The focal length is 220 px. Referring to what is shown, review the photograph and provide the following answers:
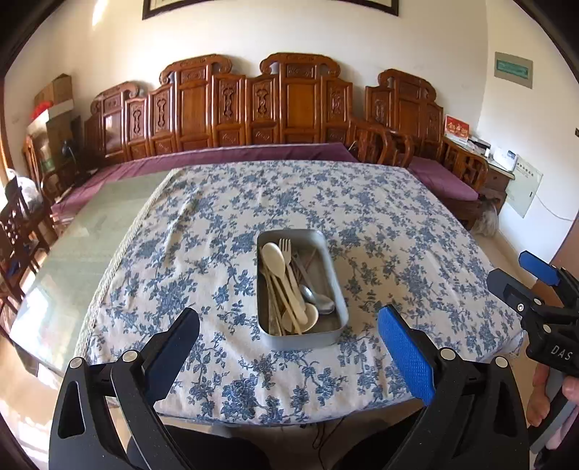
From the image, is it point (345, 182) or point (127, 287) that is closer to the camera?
point (127, 287)

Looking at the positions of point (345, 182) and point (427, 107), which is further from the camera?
point (427, 107)

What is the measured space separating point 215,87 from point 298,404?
1600 millimetres

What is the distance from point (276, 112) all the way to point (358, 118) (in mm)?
537

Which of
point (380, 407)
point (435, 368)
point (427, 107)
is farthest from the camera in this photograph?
point (427, 107)

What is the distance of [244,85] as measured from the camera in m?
1.138

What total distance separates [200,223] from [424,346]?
52.8cm

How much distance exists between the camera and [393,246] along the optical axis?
474mm

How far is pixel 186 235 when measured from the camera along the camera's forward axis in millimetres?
481

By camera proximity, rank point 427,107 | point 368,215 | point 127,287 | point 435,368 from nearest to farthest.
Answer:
1. point 435,368
2. point 127,287
3. point 368,215
4. point 427,107

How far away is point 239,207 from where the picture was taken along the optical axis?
569 millimetres

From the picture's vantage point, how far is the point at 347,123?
1.293 metres

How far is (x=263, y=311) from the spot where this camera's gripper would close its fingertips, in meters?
0.224

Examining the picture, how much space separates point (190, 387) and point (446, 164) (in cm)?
191.7

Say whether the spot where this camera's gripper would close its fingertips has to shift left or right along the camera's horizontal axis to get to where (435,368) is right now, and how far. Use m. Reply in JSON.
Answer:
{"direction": "right", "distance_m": 0.056}

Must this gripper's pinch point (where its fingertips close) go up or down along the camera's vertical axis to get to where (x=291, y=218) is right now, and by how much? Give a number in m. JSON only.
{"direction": "up", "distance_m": 0.100}

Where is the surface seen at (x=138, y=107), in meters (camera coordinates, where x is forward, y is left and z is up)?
(1.097, 1.086, 0.999)

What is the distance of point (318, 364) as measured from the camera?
28.3cm

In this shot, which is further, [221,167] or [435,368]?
[221,167]

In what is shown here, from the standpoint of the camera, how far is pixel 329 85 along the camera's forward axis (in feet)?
3.835

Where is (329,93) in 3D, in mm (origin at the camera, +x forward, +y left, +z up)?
(1198, -265, 1008)

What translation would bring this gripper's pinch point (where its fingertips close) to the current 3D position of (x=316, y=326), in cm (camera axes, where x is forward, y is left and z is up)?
(19.7, -4.2, -9.0)

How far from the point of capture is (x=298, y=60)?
3.470 feet

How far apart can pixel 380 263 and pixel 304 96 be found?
1271mm

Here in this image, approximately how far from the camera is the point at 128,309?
32.2 cm

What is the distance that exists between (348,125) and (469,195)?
35.55 inches

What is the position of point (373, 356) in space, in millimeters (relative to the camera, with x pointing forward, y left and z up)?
(288, -128, -166)
